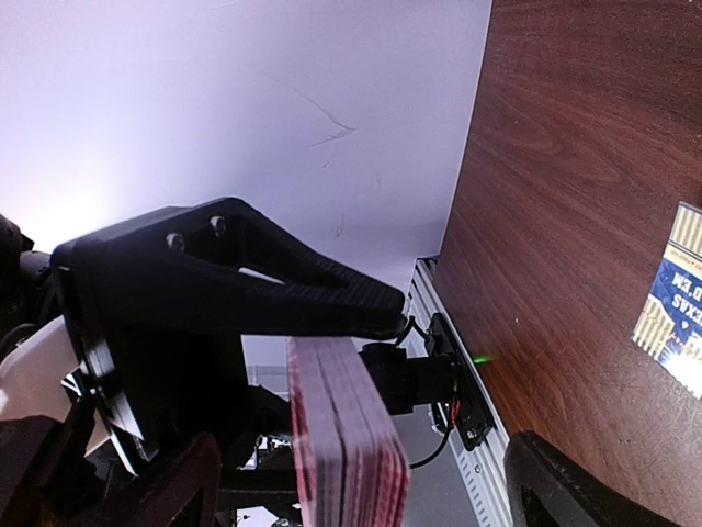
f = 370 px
the surface at (626, 202)–the surface at (660, 309) distance (m): 0.084
estimated depth of the surface at (506, 254) (m): 0.372
the surface at (261, 78) depth estimate (m): 0.427
measured depth of the surface at (626, 202) (m): 0.211
the surface at (472, 247) or the surface at (129, 391) farther away: surface at (472, 247)
the surface at (660, 309) depth (from camera) (m): 0.166
d(the surface at (506, 254), the surface at (129, 391)) (m): 0.361
